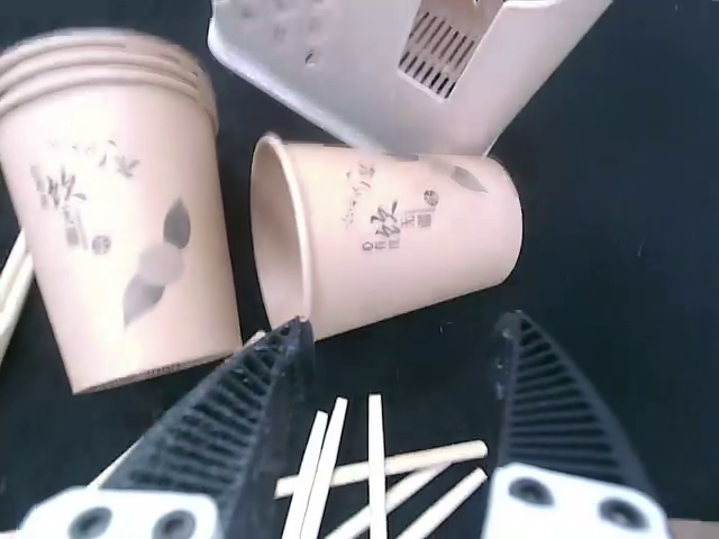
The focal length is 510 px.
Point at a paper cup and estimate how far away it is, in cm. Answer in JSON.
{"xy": [365, 238], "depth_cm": 14.8}
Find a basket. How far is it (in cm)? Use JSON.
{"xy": [398, 75], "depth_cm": 18.7}
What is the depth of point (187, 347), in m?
0.153
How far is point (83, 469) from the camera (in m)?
0.179
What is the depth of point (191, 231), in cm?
16.3
